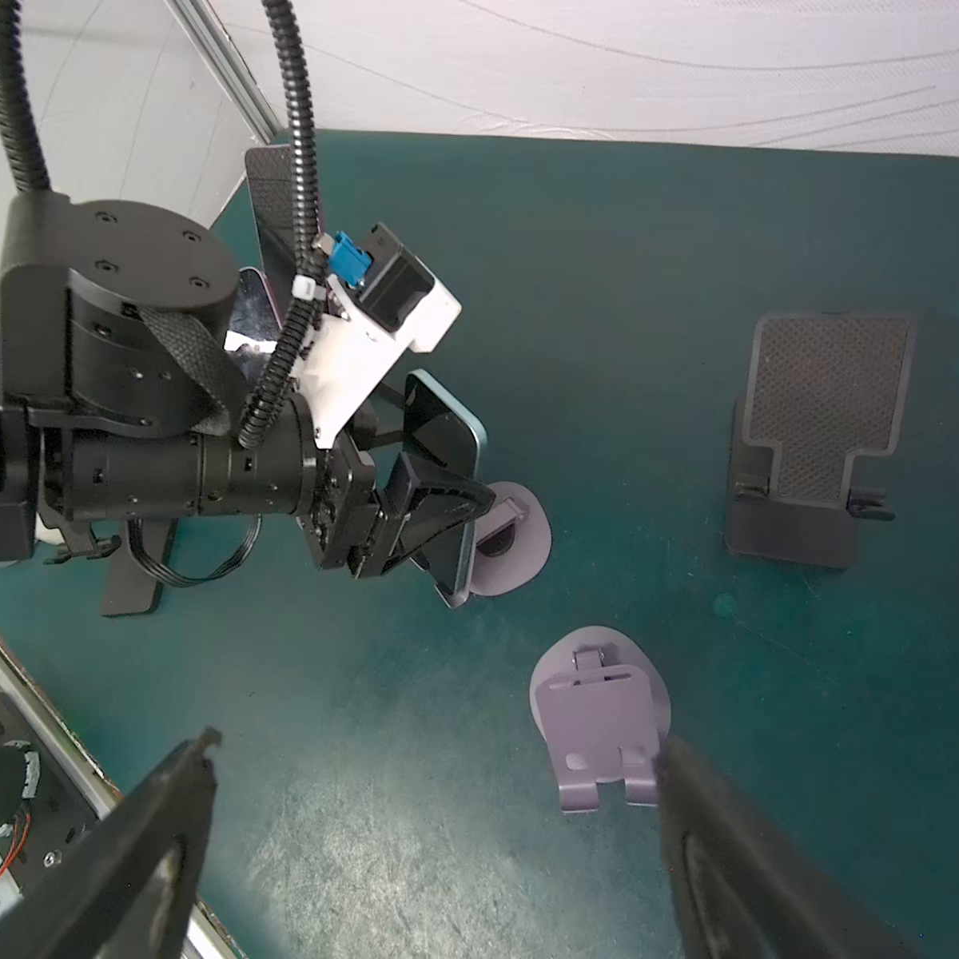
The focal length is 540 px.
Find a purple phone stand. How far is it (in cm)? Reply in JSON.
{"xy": [600, 704], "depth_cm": 28.1}
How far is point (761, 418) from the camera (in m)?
0.293
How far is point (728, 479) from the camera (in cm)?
37.7
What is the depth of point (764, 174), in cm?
47.3
